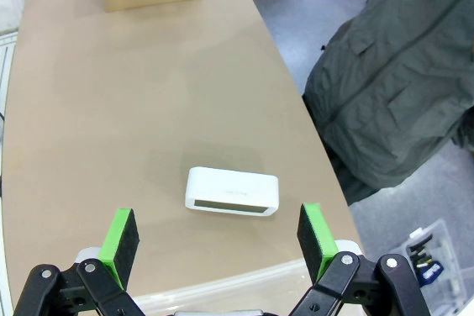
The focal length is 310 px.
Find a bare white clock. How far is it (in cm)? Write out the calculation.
Pixel: (232, 191)
Opposite edges: (187, 187), (278, 197)
Size in pixels = sqrt((278 - 187)^2 + (197 - 187)^2) = 92 px
True size ≈ 13.3 cm
Distance from the camera = focal length * true size / size in pixels = 310 * 13.3 / 92 = 44.8 cm
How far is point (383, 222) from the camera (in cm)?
142.8
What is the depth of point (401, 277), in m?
0.08
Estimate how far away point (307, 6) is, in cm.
217.5
